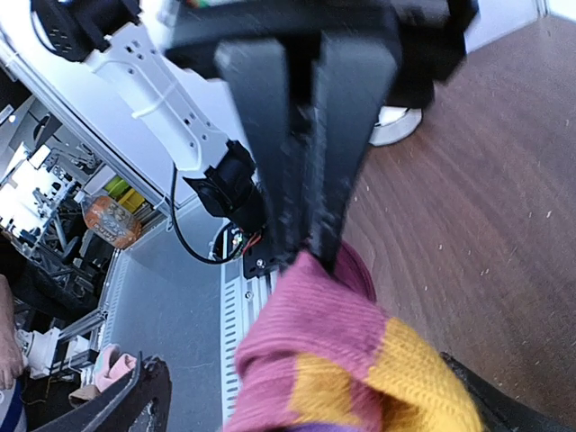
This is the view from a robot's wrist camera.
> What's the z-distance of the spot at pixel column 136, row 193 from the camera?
0.811 m.
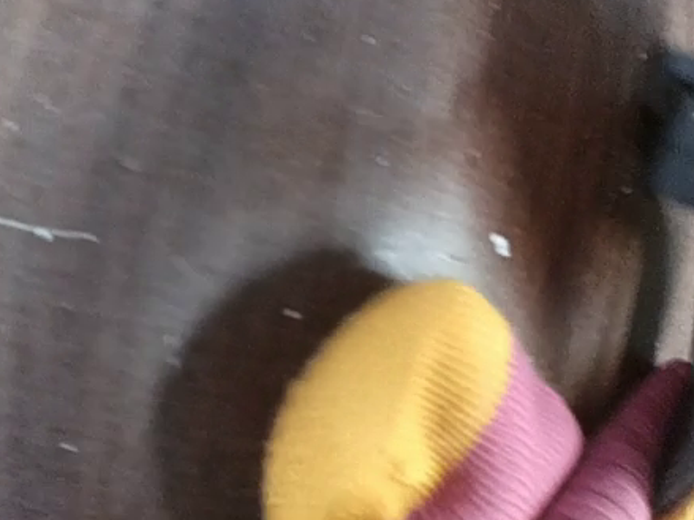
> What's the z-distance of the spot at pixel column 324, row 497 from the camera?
0.086 m.
